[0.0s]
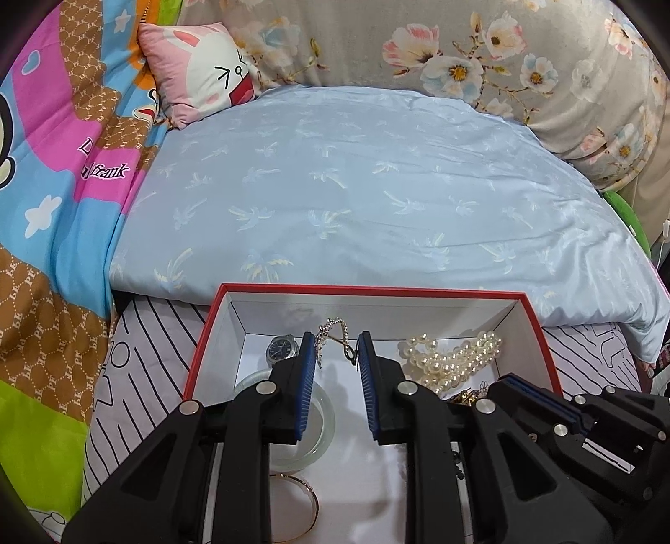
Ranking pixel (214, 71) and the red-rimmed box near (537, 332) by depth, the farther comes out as pixel (214, 71).
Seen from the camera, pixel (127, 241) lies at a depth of 21 cm.
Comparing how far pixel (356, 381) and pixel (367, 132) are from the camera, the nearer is pixel (356, 381).
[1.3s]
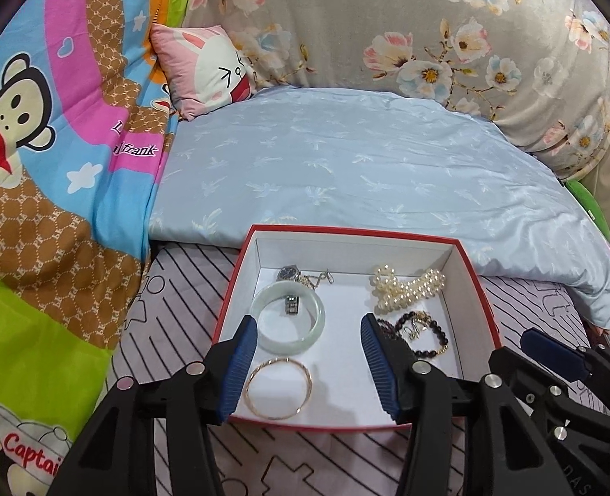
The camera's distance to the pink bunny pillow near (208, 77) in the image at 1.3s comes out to 58 cm.
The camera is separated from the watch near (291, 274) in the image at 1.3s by 26 cm.
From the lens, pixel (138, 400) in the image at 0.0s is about 15 cm away.
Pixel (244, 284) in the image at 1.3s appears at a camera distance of 23 cm.
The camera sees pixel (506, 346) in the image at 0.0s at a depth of 18 cm.
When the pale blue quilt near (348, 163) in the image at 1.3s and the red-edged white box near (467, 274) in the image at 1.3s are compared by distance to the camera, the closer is the red-edged white box.
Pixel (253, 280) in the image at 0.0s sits 19 cm from the camera.
